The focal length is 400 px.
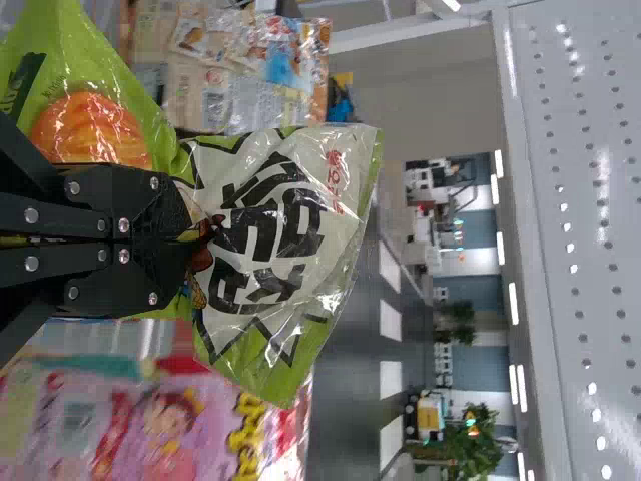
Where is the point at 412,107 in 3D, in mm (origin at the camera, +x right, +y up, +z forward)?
(430, 647, 1949)

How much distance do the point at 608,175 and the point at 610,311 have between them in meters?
0.101

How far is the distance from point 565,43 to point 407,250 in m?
6.755

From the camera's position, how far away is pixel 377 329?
5.560m

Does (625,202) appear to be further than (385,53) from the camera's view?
No

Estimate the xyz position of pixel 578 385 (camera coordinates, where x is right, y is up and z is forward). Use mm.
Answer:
(166, -97, 256)

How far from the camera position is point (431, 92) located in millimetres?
1851

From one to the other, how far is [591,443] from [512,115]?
9.72 inches

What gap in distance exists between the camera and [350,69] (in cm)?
181.4

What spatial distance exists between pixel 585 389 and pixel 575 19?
12.01 inches

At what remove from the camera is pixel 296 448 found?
0.297 m

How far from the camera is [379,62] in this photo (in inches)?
71.17

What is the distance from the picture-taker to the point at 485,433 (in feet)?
22.084

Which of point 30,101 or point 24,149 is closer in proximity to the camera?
point 24,149

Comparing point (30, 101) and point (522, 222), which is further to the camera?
point (522, 222)

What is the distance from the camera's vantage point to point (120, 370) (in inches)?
10.17

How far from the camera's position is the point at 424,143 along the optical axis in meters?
2.198

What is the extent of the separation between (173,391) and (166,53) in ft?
0.940

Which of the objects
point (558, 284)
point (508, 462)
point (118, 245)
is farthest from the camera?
point (508, 462)

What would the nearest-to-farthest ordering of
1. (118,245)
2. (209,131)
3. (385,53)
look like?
(118,245) → (209,131) → (385,53)

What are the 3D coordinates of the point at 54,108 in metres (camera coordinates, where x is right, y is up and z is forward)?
(-0.101, 0.048, 0.146)

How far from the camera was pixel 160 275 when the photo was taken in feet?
0.488

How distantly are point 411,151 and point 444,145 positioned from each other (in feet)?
0.617
